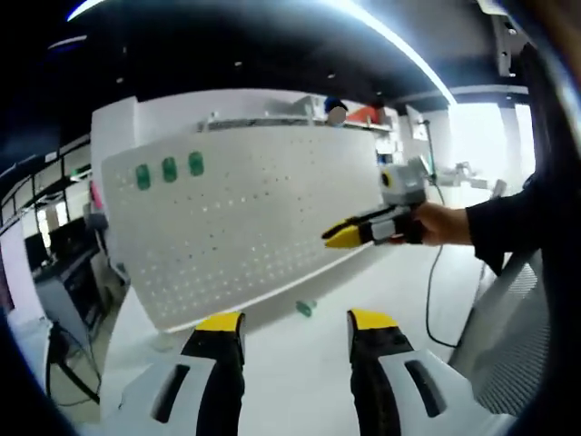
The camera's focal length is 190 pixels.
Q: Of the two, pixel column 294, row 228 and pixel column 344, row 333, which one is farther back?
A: pixel column 294, row 228
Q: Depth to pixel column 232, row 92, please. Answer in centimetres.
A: about 235.9cm
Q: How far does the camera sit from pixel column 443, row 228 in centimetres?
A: about 23.0cm
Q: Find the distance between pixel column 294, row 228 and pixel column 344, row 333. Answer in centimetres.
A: about 24.9cm
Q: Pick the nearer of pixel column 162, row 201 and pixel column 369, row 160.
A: pixel column 162, row 201
